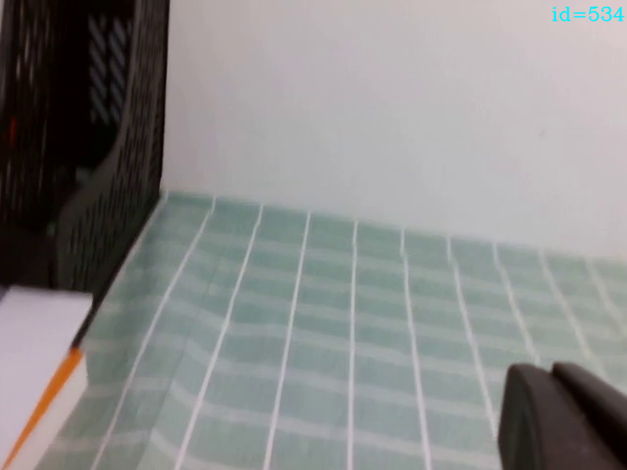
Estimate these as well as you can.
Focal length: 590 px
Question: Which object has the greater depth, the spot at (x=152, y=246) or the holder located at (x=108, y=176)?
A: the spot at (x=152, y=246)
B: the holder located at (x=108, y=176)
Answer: A

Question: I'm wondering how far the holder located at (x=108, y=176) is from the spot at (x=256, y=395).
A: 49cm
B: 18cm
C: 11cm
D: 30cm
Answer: B

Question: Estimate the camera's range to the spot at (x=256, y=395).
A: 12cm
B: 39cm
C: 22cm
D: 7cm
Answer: B

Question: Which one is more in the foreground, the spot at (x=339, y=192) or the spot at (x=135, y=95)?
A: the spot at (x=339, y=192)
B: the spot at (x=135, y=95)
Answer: B

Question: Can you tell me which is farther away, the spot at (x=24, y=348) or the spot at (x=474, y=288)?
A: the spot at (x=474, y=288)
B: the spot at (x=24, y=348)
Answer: A

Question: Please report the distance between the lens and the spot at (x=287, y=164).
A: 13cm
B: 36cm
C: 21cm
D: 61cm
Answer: D

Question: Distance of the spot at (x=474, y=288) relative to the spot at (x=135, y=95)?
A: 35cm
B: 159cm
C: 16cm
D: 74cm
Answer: A

